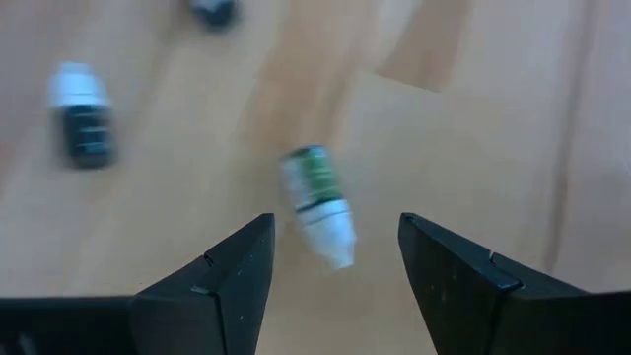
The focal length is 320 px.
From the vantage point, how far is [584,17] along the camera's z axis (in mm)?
160

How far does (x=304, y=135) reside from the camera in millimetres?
149

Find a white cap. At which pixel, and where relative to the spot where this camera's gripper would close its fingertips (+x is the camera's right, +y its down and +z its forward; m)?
(330,233), offset (-0.004, 0.003, 0.014)

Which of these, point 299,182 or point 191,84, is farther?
point 191,84

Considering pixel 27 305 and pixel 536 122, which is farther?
pixel 536 122

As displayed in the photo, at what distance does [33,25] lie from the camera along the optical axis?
163mm

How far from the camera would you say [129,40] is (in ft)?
0.528

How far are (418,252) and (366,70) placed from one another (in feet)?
0.316

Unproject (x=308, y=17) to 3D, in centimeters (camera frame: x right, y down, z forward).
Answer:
(-0.3, -8.1, 16.2)

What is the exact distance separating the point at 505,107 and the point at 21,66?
9.33 inches

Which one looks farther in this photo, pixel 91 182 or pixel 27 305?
pixel 91 182

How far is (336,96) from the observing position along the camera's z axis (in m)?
0.153

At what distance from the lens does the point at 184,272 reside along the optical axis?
0.219ft

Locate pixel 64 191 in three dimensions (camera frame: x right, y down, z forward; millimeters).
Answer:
(-114, 7, 145)

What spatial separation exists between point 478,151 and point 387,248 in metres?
0.062

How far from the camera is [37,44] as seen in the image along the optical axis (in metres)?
0.161

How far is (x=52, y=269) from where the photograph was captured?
13.8 cm

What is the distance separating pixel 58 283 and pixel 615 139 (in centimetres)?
25.7
